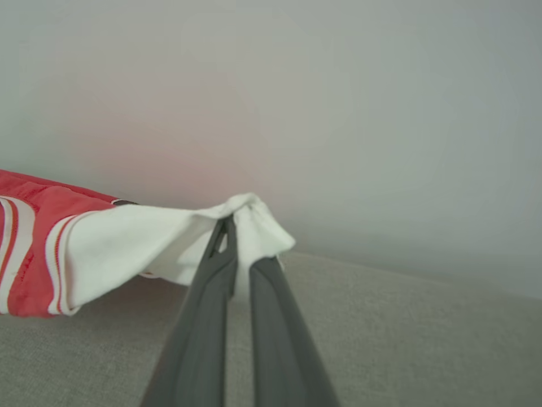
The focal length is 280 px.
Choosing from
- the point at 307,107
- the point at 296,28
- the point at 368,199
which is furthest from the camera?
the point at 368,199

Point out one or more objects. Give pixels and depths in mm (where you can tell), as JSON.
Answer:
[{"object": "plain pale wall", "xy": [383, 112], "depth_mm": 313}, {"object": "garment", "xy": [44, 238]}]

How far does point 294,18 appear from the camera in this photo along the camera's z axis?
26.2 centimetres

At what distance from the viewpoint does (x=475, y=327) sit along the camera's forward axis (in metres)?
0.251

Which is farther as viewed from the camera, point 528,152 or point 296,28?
point 528,152

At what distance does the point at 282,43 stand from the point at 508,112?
0.241 m

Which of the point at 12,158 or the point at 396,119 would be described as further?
the point at 12,158

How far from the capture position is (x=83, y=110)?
345 mm

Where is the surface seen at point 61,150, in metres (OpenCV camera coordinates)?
(-0.332, -0.085, 0.394)

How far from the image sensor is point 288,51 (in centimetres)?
28.1

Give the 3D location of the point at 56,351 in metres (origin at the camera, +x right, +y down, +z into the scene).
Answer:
(-0.161, 0.113, 0.186)

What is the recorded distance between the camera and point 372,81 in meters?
0.293

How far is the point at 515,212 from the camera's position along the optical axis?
379mm

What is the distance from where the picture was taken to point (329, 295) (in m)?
0.258

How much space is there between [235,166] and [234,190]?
1.67 inches

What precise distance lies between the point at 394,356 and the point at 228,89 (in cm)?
29.9

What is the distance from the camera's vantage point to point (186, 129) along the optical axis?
13.73 inches

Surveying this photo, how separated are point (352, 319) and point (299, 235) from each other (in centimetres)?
21.4
